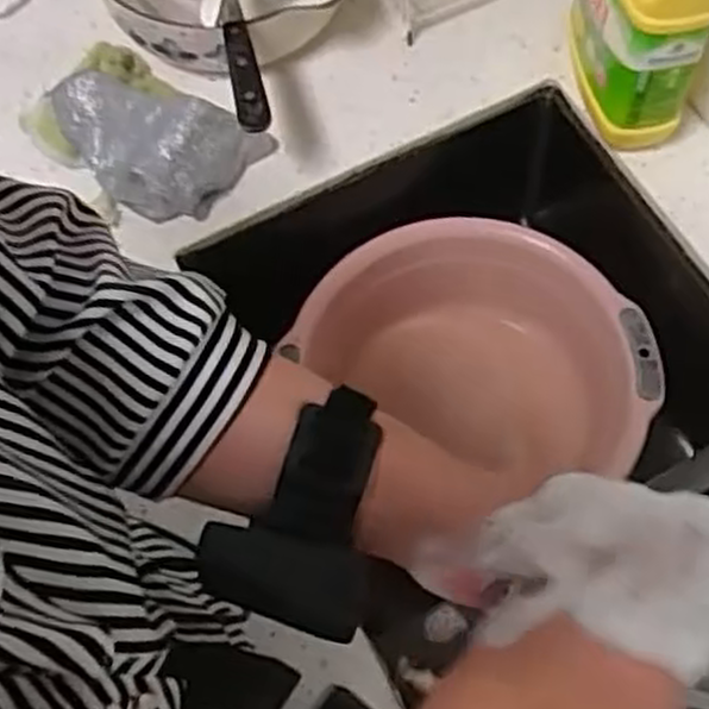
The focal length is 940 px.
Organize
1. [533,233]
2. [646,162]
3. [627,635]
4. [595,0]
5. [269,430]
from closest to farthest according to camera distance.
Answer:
[627,635] → [269,430] → [595,0] → [646,162] → [533,233]

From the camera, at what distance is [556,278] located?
867mm

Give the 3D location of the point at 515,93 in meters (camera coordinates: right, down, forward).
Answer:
(0.141, -0.230, 0.805)

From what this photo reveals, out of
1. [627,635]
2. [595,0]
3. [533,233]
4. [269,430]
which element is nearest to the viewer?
[627,635]

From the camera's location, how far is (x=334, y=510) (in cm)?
39.5

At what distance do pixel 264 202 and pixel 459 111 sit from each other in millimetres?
189

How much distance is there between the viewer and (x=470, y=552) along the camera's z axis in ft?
1.29

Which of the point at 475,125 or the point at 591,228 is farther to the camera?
the point at 591,228

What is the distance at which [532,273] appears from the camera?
0.88 meters

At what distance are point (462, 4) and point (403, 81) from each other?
10.2cm

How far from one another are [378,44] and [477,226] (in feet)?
0.62

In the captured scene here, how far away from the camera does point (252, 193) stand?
78.8 cm

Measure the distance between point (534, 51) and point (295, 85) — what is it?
0.716 feet

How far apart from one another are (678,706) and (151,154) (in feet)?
1.81

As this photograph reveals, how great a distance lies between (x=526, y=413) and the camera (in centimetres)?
92.0

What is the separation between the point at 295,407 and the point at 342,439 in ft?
0.08

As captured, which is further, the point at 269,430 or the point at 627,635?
the point at 269,430

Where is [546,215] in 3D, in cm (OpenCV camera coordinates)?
(19.8, -14.3, 95.1)

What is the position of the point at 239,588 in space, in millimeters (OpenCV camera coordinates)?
(-46, 95, 395)

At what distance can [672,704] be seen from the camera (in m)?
0.36

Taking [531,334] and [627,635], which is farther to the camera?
[531,334]

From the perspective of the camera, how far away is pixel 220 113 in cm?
75.0

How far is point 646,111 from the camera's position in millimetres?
705
